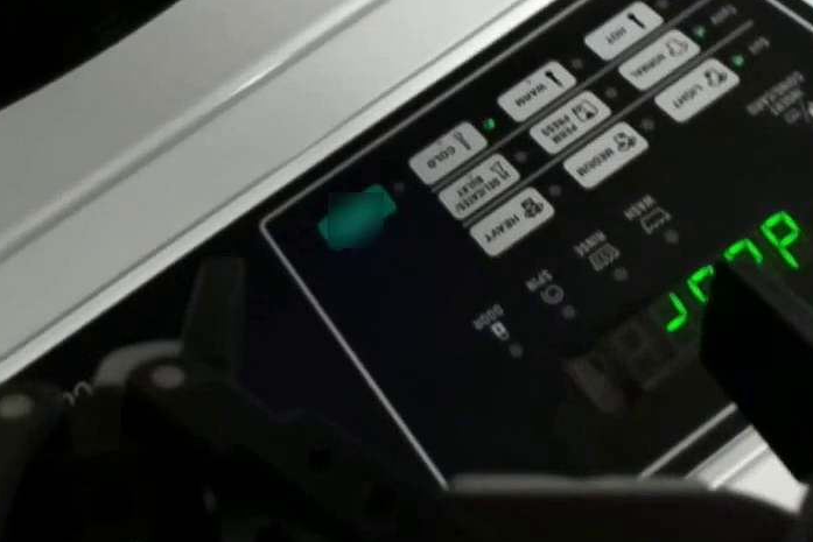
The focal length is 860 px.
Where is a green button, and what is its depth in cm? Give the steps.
Location: (358, 218)
Opposite edges: (318, 228), (396, 208)
Apparent size = sqrt((396 - 318)^2 + (228 - 208)^2) = 81 px
True size ≈ 2.4 cm
Distance from the camera = focal length * true size / apparent size = 860 * 2.4 / 81 = 25.5 cm
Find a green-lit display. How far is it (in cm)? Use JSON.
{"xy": [782, 241], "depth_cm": 22.6}
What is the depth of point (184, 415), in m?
0.107
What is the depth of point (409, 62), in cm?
28.3
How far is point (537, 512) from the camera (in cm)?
9.2
